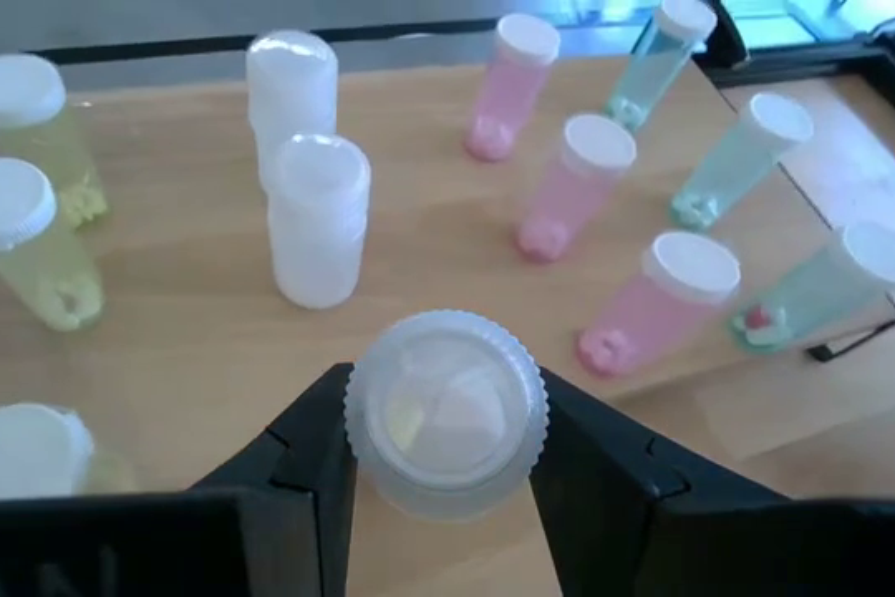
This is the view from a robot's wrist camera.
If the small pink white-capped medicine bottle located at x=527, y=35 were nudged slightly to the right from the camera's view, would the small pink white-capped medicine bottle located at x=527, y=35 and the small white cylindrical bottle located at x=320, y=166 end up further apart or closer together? further apart
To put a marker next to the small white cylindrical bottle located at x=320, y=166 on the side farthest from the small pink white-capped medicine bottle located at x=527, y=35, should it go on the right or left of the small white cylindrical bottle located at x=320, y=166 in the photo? left
